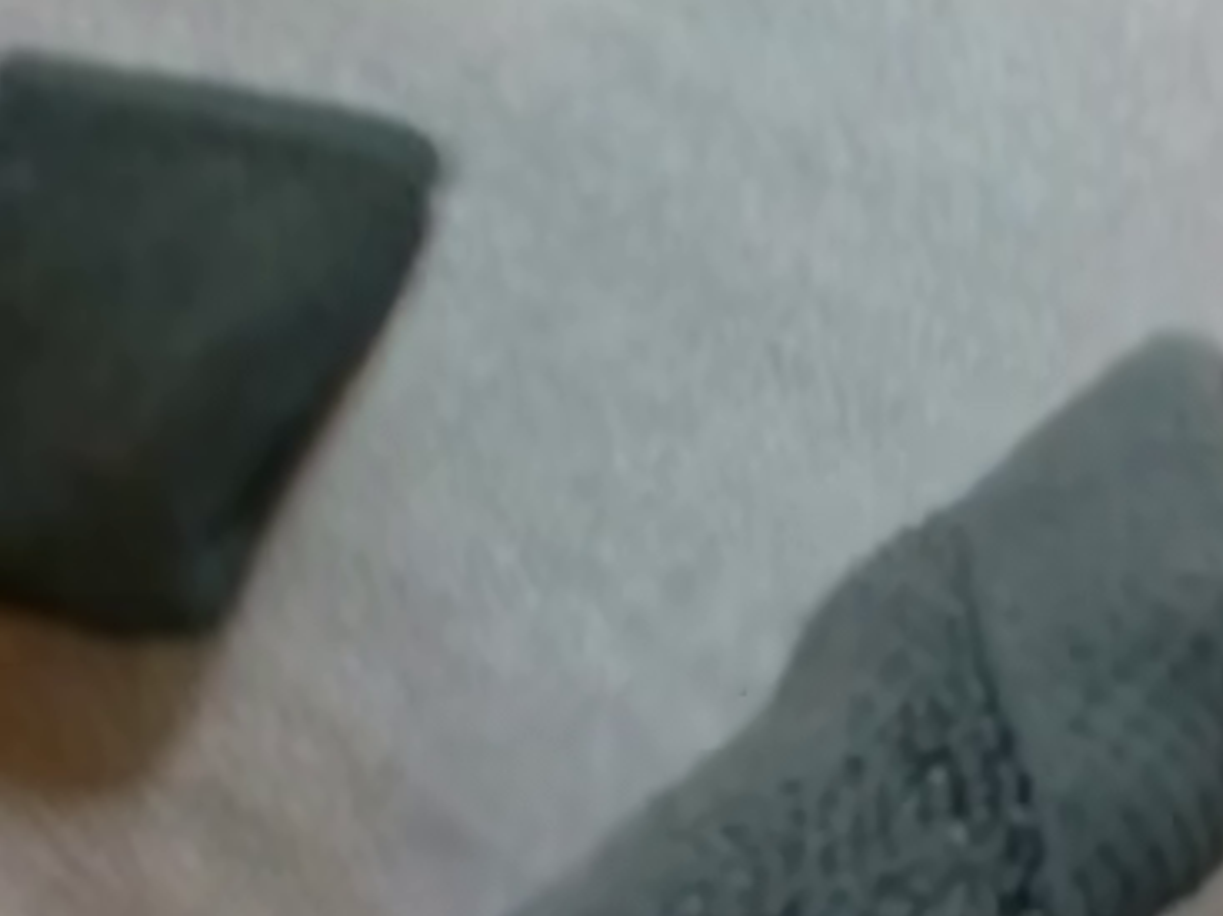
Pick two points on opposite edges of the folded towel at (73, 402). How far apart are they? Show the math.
Actual size ≈ 13.8 cm
Opposite edges: (23, 599), (159, 74)
Size in pixels = √((159 − 23)² + (599 − 74)²) = 542 px
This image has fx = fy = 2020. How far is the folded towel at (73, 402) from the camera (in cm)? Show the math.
Depth = focal length × actual size ÷ size in pixels = 2020 × 13.8 ÷ 542 = 51.4 cm
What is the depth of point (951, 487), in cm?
47.2
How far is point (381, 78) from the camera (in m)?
0.532
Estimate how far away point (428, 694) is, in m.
0.468
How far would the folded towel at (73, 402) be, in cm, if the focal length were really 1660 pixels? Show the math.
Depth = focal length × actual size ÷ size in pixels = 1660 × 13.8 ÷ 542 = 42.3 cm
